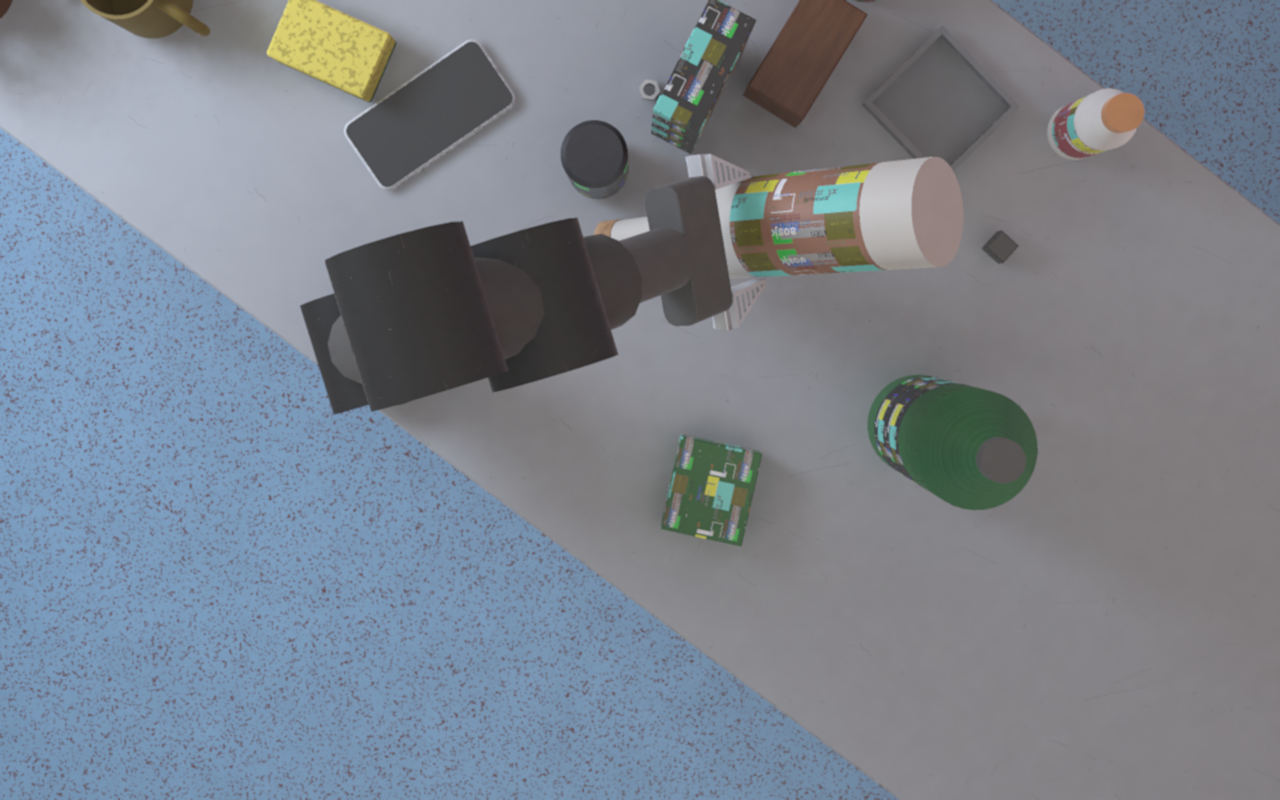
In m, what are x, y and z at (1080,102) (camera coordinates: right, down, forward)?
(0.359, -0.242, 1.235)

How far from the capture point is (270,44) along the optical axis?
127.4cm

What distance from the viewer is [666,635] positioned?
201.2cm

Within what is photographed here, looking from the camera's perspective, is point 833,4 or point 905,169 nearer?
point 905,169

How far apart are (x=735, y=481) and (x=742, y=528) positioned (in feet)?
0.135

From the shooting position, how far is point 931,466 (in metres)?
1.087

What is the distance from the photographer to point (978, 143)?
4.269ft

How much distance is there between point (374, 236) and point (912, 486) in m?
0.519

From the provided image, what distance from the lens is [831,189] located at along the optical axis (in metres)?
1.065

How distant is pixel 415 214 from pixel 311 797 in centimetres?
101.7

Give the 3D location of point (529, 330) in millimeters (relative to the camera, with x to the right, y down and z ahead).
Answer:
(-66, -42, 907)

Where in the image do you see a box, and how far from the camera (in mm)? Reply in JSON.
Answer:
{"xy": [711, 490], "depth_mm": 1305}

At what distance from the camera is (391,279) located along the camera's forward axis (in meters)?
0.832

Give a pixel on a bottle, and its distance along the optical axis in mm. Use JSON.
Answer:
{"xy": [954, 440], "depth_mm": 1065}

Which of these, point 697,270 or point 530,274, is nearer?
point 530,274

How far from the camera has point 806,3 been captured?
4.085 ft

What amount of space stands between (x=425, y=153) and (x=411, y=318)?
0.506 m

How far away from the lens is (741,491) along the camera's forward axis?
1305mm

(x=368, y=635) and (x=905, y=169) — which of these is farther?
(x=368, y=635)
